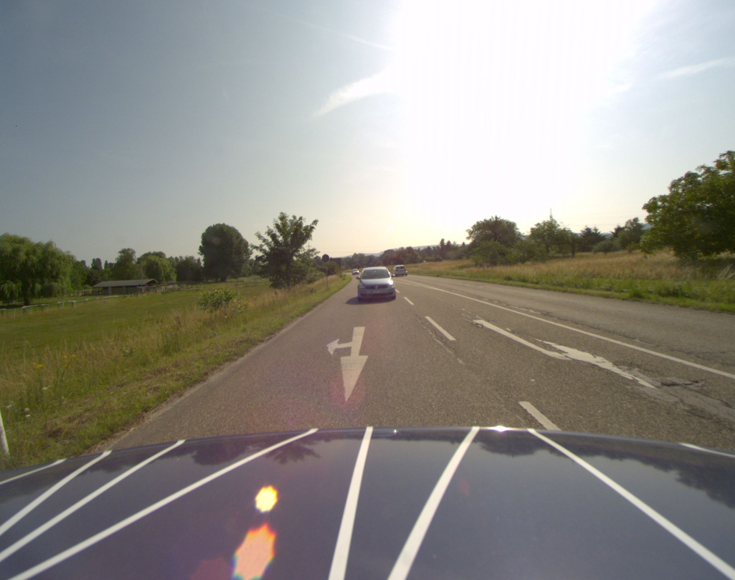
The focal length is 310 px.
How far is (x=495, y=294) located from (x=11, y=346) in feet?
96.1

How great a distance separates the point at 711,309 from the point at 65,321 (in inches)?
1792

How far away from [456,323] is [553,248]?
233ft

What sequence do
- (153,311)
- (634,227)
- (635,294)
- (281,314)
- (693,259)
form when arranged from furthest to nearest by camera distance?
(634,227), (153,311), (693,259), (281,314), (635,294)

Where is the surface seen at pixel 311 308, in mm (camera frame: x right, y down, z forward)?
(-2376, 773, 13439)

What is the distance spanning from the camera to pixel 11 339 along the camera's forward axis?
21.3 meters

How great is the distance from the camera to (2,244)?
55.1 meters

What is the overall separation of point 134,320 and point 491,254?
45301 mm

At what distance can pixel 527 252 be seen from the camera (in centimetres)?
4646

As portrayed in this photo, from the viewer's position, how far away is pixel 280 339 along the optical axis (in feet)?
26.3

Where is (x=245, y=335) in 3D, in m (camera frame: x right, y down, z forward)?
(-3.23, 1.18, 8.49)

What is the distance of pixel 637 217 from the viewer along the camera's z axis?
56000 millimetres

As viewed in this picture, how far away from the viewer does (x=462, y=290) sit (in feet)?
59.7

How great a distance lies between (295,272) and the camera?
24.8 m

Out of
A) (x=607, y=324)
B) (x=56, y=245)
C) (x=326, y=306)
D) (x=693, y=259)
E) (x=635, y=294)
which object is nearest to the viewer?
(x=607, y=324)

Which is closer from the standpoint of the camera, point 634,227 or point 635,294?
point 635,294

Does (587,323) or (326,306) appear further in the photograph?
(326,306)

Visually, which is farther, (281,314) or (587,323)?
(281,314)

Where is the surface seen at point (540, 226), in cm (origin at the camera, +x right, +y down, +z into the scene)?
(3547, -1305, 6320)

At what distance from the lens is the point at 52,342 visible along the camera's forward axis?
20855mm

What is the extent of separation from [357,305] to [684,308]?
1081cm

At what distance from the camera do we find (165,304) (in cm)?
4396

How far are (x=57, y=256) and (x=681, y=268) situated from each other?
89.3 metres
